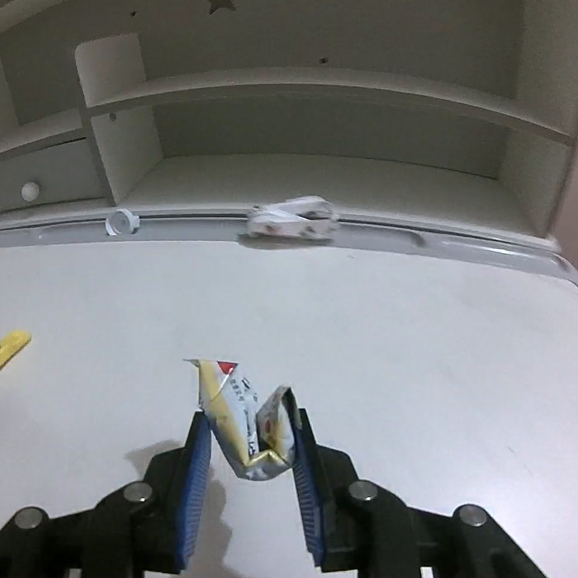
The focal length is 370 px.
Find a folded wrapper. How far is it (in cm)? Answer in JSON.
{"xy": [246, 422], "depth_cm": 10.9}
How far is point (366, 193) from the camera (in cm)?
35.3
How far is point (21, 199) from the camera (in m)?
0.414
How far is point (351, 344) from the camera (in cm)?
22.6
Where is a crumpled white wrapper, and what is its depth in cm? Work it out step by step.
Location: (293, 218)
Opposite edges: (248, 215), (337, 219)
Span in pixels = √((337 - 248)² + (219 - 215)²) = 89 px
Real span ≈ 7.6 cm
Distance = focal length × real span / span in pixels = 370 × 7.6 / 89 = 31.6 cm
